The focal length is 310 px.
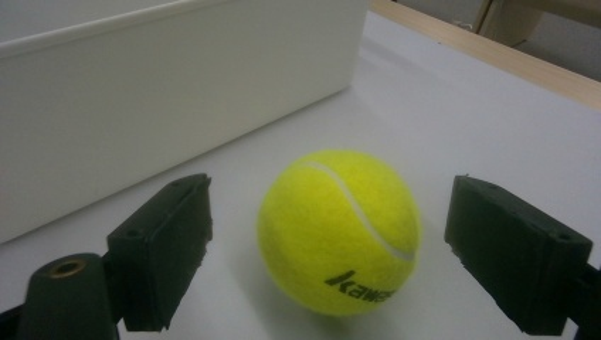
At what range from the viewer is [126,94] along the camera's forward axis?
0.478 feet

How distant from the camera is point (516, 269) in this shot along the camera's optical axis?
7.0 cm

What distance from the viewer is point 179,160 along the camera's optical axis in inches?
7.52

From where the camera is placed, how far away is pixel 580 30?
1826 mm

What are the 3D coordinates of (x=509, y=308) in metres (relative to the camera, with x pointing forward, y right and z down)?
(0.073, 0.050, 0.033)

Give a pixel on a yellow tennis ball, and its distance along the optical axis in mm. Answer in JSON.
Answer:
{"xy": [339, 225], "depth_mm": 100}

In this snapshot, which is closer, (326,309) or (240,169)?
(326,309)

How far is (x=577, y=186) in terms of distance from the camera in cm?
18.8

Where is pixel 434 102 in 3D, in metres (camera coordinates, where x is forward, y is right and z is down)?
(0.244, 0.107, -0.053)

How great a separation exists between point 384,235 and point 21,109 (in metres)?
0.150

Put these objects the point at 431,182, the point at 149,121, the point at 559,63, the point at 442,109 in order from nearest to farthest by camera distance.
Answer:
the point at 149,121
the point at 431,182
the point at 442,109
the point at 559,63

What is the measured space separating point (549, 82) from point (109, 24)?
37.4cm

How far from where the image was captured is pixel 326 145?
0.211m

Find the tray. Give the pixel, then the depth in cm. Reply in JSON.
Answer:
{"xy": [176, 85], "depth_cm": 15.8}

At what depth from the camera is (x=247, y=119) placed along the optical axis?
8.02 inches

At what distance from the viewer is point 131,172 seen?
17.5 centimetres

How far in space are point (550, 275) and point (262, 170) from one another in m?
0.154

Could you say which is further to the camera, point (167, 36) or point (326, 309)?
point (167, 36)

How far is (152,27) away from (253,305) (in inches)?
5.21
